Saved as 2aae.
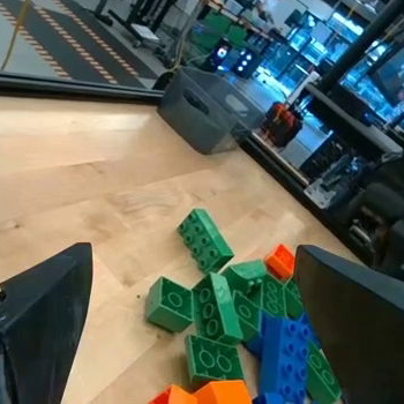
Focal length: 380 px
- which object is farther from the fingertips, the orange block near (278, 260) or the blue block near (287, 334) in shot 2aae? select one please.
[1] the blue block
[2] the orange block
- 2
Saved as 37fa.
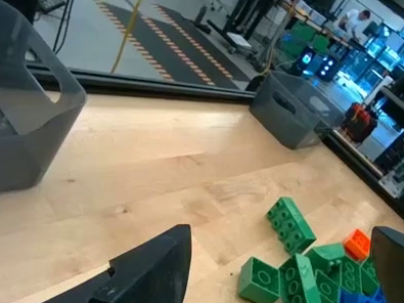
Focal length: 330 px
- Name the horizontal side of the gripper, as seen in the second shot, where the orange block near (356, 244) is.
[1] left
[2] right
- 2
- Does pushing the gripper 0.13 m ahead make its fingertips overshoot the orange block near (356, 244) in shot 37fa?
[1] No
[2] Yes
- 1
